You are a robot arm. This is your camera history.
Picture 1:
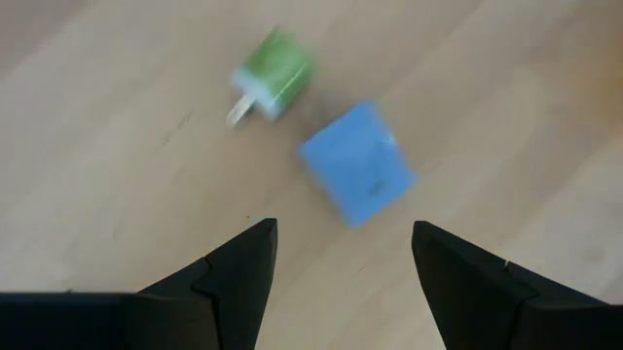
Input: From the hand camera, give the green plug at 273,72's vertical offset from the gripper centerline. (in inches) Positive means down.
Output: -2.0
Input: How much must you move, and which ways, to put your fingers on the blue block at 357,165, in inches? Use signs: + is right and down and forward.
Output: (0.5, -0.2, 2.6)
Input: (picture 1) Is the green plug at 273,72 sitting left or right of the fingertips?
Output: left
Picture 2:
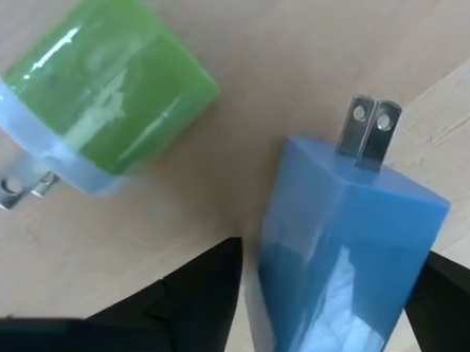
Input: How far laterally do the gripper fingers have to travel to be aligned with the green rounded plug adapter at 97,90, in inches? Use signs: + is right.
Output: -1.7
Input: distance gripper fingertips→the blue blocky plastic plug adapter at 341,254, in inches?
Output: 1.6
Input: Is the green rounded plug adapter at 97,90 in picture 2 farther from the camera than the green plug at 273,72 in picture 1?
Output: no
